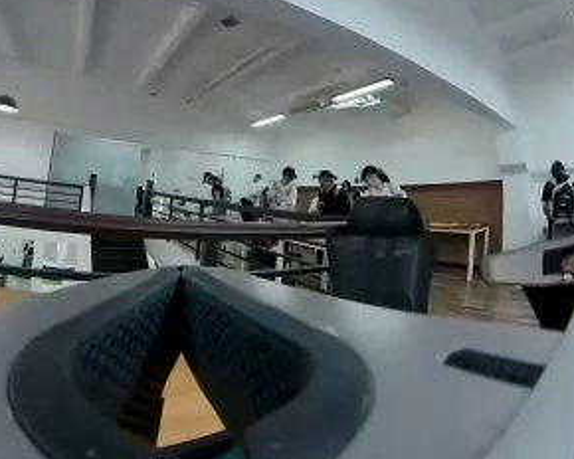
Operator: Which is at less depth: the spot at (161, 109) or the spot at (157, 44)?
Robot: Pretty sure it's the spot at (157, 44).
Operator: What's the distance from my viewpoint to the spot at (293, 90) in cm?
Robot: About 588 cm from the camera.
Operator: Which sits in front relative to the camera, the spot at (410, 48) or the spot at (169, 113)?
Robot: The spot at (410, 48) is closer.
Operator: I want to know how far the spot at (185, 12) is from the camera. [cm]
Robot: 312 cm or so.
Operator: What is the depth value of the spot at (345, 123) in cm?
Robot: Maybe 636 cm.
